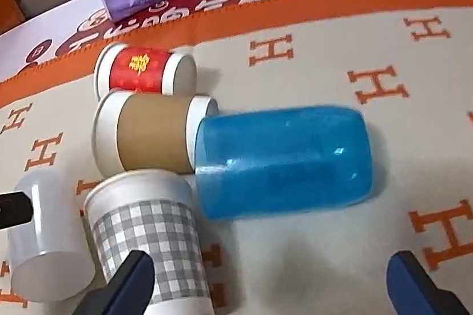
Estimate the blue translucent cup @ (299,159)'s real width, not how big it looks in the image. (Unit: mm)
62
